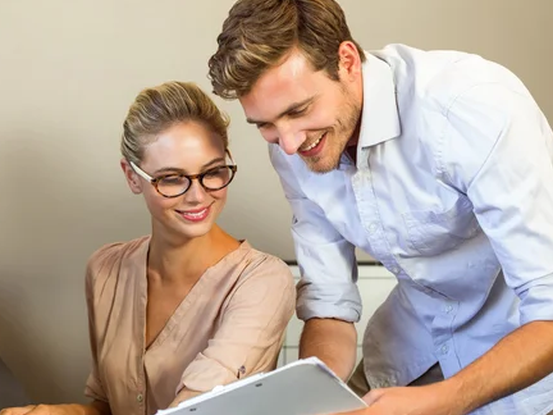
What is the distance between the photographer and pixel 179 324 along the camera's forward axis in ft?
6.02

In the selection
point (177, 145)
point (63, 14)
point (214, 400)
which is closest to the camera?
point (214, 400)

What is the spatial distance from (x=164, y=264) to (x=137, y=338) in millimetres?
152

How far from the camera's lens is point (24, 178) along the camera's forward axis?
102 inches

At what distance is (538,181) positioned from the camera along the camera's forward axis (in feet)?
4.91

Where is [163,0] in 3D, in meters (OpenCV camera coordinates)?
(-0.30, -0.55, 2.58)

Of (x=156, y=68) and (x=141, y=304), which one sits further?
(x=156, y=68)

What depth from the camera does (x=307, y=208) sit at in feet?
6.35

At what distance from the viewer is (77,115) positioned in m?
2.58

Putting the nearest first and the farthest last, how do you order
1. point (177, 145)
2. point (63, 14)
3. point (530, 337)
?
point (530, 337), point (177, 145), point (63, 14)

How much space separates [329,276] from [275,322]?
0.69 feet

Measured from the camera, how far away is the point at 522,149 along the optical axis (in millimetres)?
1504

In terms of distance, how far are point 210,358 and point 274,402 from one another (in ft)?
1.49

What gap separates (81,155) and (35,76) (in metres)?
0.24

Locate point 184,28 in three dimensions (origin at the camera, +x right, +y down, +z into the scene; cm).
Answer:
(-24, -48, 260)

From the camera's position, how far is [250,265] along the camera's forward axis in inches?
72.2

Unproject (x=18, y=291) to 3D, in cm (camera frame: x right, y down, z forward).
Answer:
(-71, 23, 265)

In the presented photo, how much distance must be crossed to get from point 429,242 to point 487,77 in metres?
0.34

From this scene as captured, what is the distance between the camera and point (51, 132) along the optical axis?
2.57 meters

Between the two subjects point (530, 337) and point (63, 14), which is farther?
point (63, 14)

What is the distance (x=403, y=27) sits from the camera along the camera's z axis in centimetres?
277

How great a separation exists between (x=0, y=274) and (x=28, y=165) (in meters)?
0.31

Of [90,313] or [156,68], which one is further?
[156,68]
